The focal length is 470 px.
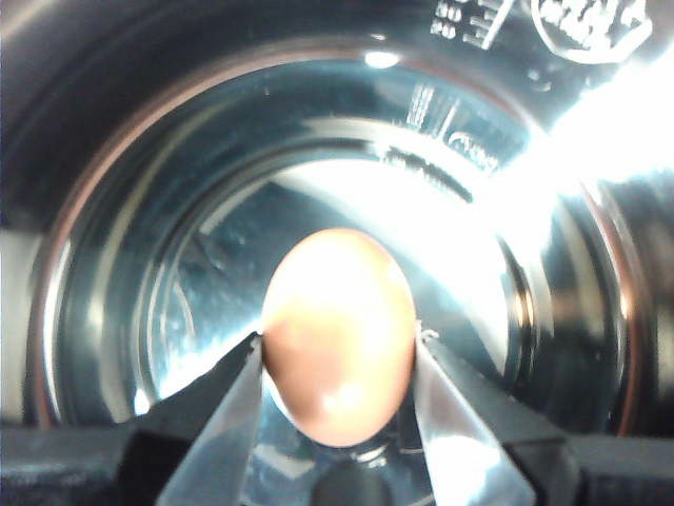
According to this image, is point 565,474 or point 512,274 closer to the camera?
point 565,474

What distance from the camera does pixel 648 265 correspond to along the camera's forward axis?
12.4cm

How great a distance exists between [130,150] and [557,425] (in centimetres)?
13.7

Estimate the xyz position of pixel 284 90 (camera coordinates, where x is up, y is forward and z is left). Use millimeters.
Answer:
(51, 149, 19)

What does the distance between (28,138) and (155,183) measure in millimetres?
42

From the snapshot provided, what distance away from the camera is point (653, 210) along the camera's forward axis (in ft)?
0.385

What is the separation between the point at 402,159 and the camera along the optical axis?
0.558 ft

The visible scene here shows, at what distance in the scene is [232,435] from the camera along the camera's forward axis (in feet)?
0.335

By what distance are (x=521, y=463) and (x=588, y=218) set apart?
80 millimetres

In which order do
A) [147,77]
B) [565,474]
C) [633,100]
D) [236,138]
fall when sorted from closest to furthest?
1. [565,474]
2. [633,100]
3. [147,77]
4. [236,138]

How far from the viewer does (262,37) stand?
134mm

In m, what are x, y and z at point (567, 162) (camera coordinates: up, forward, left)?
(0.025, 0.132, -0.062)

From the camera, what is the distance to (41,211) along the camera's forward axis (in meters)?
0.137

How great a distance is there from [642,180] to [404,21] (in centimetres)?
7.2

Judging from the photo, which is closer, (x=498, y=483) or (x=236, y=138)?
(x=498, y=483)

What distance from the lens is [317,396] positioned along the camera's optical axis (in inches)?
4.64

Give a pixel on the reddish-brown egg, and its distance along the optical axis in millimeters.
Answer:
(337, 337), 118 millimeters

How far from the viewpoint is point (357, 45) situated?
13.7 cm
